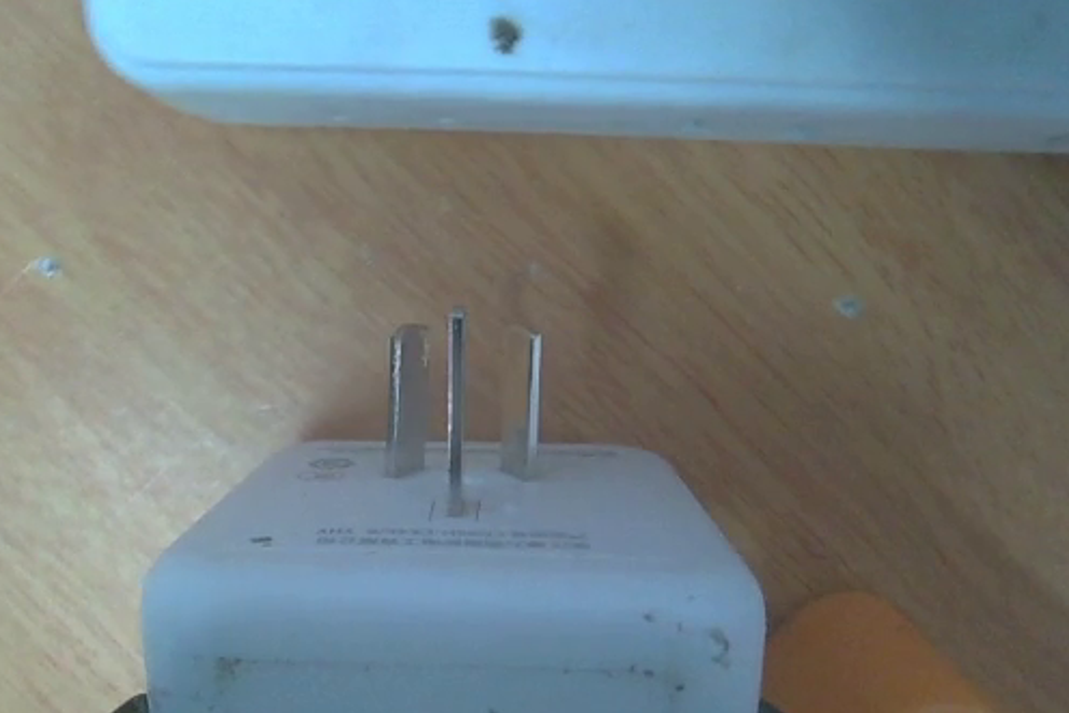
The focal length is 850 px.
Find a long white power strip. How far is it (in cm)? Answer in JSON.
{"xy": [856, 39], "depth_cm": 8.3}
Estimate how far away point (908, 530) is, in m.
0.124
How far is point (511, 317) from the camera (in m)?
0.120
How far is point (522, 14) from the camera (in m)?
0.084
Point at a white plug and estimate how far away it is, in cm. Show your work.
Pixel: (455, 698)
Edge pixels: (145, 639), (761, 639)
Span in pixels = 761 - 145 = 616 px
Actual span ≈ 5.3 cm
Depth = focal length · actual span / span in pixels = 850 · 5.3 / 616 = 7.3 cm
